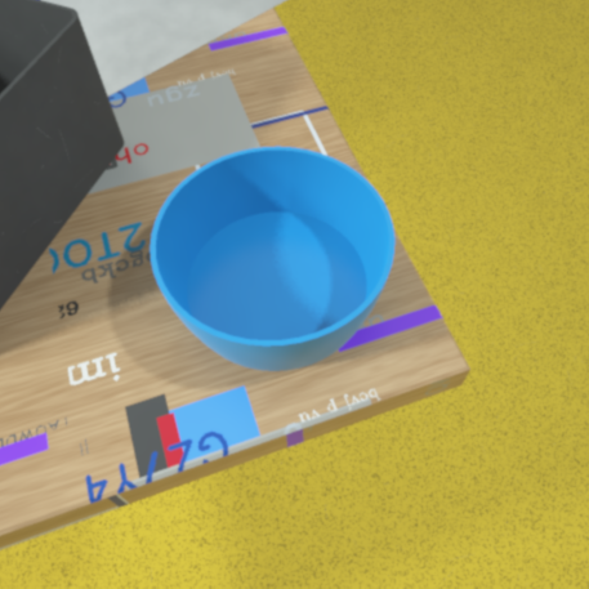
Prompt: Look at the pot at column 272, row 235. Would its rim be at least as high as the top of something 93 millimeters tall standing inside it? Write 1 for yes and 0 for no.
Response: 0

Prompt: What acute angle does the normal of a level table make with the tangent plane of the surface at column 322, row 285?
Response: 90 deg

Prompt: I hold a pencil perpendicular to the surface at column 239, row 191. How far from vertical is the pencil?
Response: 79 deg

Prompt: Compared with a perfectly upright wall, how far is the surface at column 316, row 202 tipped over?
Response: 13 deg

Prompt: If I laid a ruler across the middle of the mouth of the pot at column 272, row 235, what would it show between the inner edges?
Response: 134 millimeters

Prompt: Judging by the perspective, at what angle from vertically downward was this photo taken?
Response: 31 deg

